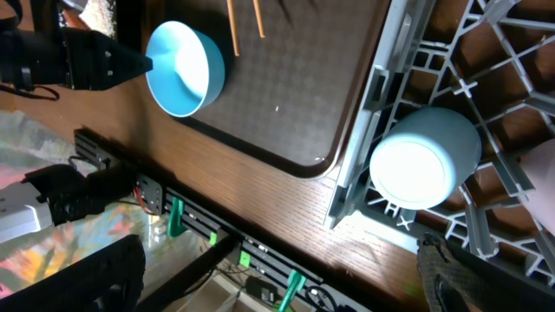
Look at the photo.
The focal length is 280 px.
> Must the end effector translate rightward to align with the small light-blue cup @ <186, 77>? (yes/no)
No.
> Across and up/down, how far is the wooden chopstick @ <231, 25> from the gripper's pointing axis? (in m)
0.045 m left, 0.072 m up.
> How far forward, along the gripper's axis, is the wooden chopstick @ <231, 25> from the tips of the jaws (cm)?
About 23.8 cm.
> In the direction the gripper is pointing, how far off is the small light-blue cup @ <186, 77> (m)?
About 0.354 m.
